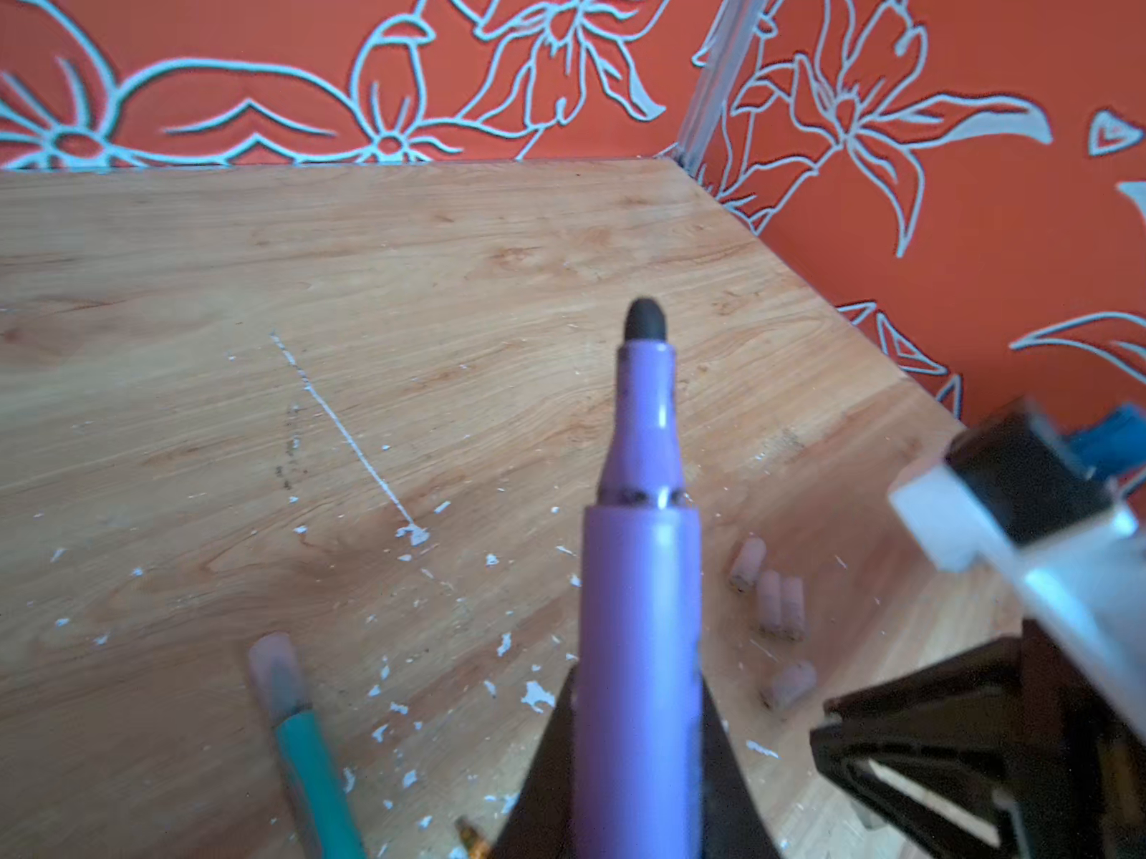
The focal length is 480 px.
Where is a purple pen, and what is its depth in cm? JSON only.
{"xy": [637, 714], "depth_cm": 5.1}
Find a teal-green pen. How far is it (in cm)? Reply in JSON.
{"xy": [327, 827], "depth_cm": 18.6}
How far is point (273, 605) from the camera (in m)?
0.233
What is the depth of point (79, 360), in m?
0.274
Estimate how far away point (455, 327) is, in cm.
38.2
